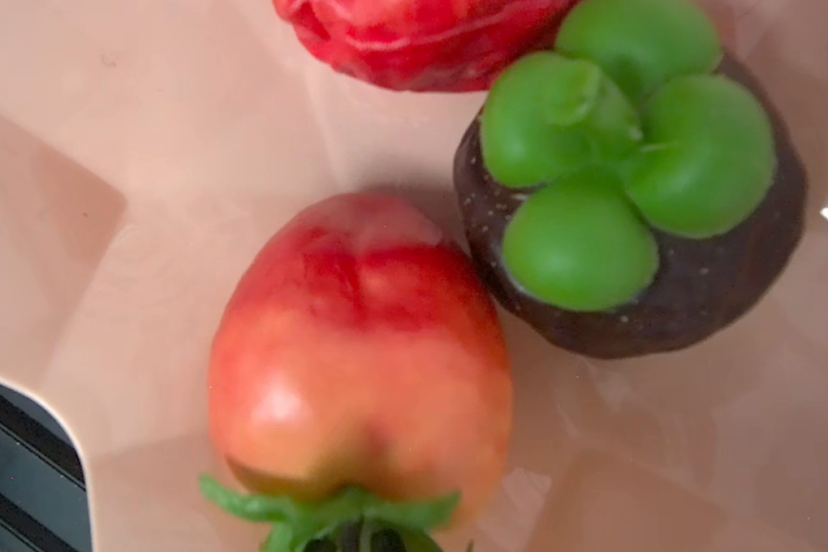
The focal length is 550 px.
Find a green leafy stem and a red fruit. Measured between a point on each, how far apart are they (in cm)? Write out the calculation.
Green leafy stem: at (299, 522), depth ≈ 8.7 cm
Red fruit: at (358, 355), depth ≈ 8.8 cm
Gap across the image ≈ 2.6 cm
Depth gap = 8.8 − 8.7 = 0.1 cm
Total distance = √(gap across the image² + depth gap²) = √(2.6² + 0.1²) = 2.6 cm
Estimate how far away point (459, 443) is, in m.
0.091
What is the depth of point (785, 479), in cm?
10.3
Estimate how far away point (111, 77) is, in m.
0.135
